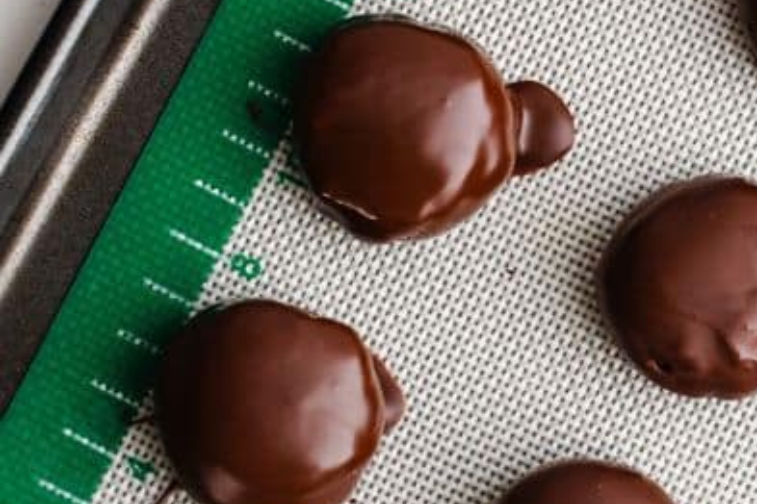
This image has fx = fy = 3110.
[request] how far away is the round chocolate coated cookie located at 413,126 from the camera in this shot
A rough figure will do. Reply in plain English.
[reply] Its depth is about 54cm.
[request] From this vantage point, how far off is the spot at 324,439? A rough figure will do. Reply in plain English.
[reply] Looks like 54cm.
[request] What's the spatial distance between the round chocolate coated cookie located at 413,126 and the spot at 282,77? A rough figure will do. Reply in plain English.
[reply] roughly 3cm
